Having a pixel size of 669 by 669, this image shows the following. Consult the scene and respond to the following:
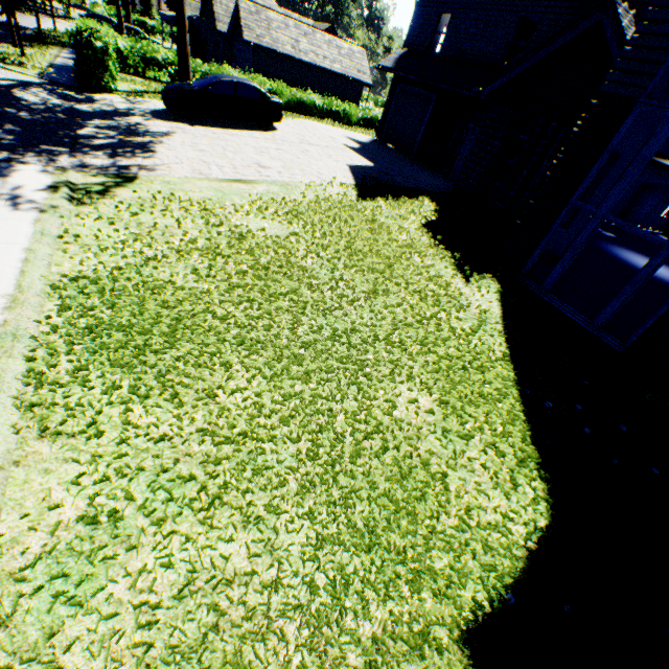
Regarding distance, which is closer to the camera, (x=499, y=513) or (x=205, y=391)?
(x=499, y=513)

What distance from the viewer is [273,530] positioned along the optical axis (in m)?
3.18

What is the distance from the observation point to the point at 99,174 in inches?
326

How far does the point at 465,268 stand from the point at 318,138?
11.8 m

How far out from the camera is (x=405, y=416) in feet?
14.7

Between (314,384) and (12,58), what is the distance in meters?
21.4

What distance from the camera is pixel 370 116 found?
2864cm

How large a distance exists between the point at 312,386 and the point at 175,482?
6.39 ft

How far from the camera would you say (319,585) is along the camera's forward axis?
2906 millimetres

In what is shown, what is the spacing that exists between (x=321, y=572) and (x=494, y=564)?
1.76 m

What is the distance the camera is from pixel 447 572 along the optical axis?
3195 mm

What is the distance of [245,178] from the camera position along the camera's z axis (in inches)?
387

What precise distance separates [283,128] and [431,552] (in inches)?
702

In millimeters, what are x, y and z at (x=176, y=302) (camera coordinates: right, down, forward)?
(-2495, -502, 5270)

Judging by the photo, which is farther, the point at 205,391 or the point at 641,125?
the point at 641,125

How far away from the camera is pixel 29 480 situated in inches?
118

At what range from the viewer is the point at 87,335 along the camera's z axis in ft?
14.3

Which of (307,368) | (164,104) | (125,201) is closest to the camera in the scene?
(307,368)

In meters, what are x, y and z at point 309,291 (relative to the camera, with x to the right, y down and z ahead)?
(-0.45, -0.79, 6.11)

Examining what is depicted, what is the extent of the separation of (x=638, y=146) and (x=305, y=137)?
12137 mm

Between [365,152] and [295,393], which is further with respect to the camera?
[365,152]

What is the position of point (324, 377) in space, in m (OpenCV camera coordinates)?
(-0.14, 0.62, 4.79)

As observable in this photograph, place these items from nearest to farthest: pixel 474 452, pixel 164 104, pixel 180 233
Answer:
1. pixel 474 452
2. pixel 180 233
3. pixel 164 104
